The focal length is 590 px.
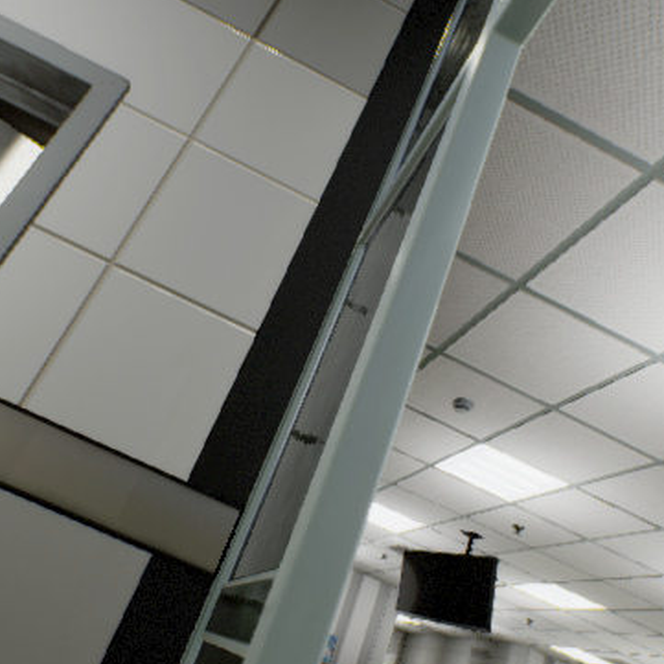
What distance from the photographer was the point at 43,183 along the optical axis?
62.3 inches

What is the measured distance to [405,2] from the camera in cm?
242

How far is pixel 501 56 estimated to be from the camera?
1165 mm

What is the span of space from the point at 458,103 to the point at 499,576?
362 inches

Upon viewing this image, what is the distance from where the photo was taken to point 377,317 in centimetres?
88

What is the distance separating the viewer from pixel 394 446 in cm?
619

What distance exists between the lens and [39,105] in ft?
6.16

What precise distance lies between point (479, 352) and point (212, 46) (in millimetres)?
2928

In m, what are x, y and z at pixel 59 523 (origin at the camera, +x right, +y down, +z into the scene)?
(-0.62, 0.44, 1.26)

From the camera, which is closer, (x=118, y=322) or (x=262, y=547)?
(x=262, y=547)

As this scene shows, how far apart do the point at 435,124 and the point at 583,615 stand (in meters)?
9.92

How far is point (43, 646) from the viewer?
114 cm

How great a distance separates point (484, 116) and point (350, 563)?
31.2 inches

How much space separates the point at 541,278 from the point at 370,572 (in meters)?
10.1

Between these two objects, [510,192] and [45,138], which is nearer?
[510,192]

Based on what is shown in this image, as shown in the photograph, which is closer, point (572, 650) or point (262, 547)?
point (262, 547)

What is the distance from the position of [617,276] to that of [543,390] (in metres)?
1.33

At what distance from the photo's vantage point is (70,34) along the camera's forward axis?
186cm

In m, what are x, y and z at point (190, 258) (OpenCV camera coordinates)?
(-0.40, -0.20, 1.66)

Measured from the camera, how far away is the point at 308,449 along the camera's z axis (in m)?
1.10

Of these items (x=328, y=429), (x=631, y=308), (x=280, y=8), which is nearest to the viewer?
(x=328, y=429)

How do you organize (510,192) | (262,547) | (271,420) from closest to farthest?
(262,547), (271,420), (510,192)

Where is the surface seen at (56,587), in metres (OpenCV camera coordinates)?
(-0.61, 0.56, 1.20)
